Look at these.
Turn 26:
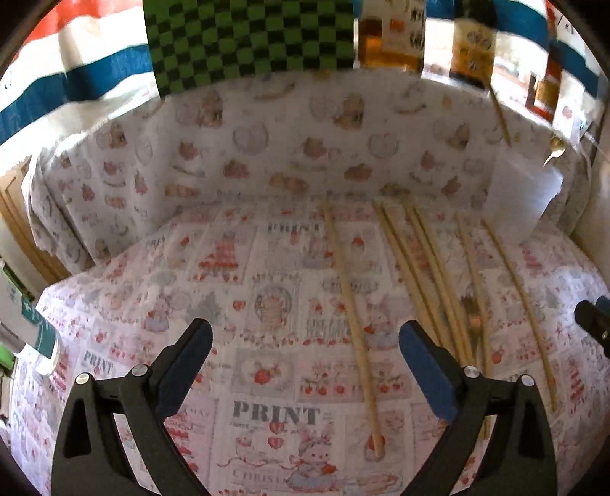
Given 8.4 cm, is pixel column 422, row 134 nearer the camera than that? no
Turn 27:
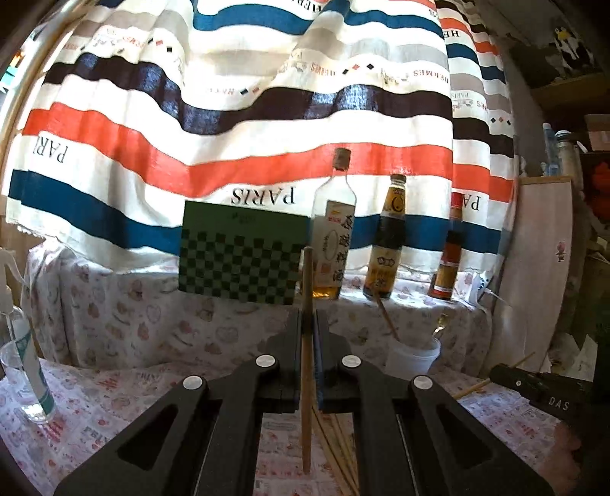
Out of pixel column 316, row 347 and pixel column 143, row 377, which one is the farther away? pixel column 143, row 377
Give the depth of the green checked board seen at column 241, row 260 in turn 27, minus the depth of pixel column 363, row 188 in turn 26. 5.9 cm
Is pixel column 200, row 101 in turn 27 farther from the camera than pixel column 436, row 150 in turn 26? yes
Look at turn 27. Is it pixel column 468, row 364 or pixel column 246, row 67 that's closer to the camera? pixel column 246, row 67
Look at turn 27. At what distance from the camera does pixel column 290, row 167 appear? 41.7 cm
